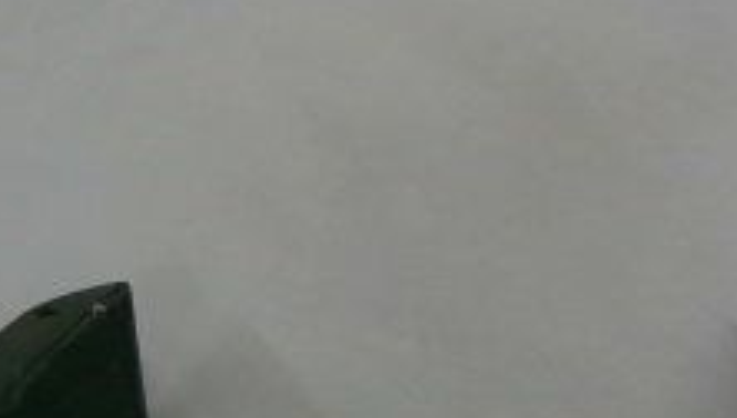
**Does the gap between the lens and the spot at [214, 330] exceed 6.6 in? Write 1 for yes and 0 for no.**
0

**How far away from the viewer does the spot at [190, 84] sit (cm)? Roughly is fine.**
Maybe 13 cm.

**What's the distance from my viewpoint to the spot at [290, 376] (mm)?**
Roughly 101 mm.

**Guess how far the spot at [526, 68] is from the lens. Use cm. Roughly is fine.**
13 cm from the camera.

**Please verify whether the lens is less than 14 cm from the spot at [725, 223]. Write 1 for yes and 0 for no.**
1

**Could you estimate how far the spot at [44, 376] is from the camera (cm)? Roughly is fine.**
Roughly 7 cm.

